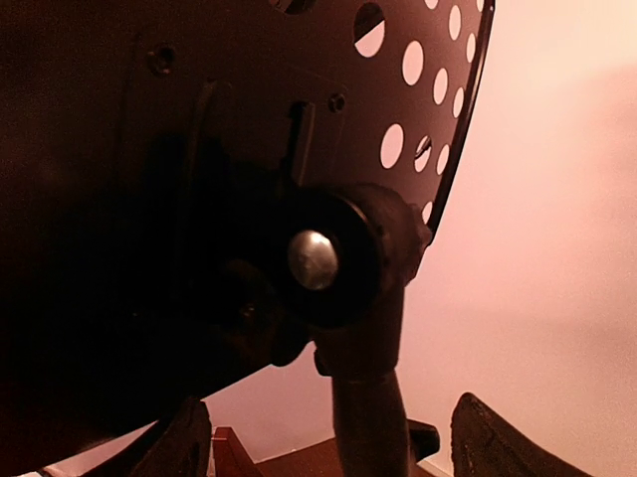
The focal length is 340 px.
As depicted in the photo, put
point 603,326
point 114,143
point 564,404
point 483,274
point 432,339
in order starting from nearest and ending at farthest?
1. point 114,143
2. point 603,326
3. point 564,404
4. point 483,274
5. point 432,339

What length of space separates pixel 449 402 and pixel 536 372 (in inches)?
8.23

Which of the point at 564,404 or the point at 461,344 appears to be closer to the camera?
the point at 564,404

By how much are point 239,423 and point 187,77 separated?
786mm

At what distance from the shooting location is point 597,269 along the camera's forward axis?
32.0 centimetres

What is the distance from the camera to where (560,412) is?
351 mm

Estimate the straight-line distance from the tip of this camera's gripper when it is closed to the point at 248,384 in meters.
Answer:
0.685

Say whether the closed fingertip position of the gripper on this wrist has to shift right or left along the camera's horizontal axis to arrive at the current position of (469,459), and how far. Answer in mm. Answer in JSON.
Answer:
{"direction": "right", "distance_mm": 40}

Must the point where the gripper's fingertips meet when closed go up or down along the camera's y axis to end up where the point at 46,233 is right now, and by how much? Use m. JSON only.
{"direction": "up", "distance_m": 0.055}

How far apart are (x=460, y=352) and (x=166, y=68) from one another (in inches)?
23.35

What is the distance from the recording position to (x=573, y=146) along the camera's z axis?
0.336m

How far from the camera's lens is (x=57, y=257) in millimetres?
59

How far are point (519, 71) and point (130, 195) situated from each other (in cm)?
50.5

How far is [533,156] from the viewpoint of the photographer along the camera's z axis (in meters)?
0.392

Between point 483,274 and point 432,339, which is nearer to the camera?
point 483,274

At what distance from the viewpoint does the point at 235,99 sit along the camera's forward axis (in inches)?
3.24

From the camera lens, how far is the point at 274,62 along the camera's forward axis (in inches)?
3.41

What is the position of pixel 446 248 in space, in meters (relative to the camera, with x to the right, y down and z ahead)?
(0.212, 0.022, 0.557)

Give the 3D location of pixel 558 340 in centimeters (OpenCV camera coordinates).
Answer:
(32.1, 14.2, 36.8)

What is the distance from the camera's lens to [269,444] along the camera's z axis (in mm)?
706

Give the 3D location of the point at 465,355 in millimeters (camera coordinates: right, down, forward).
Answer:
(244, 205, 524)

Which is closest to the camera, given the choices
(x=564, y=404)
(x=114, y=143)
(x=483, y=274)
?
(x=114, y=143)

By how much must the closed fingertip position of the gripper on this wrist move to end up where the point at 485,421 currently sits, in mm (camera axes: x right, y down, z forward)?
(39, -8, -23)

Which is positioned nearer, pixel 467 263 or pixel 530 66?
pixel 530 66

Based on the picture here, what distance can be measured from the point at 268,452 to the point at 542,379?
0.621 meters

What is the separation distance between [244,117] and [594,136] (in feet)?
1.393

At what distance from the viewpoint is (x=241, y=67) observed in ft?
0.260
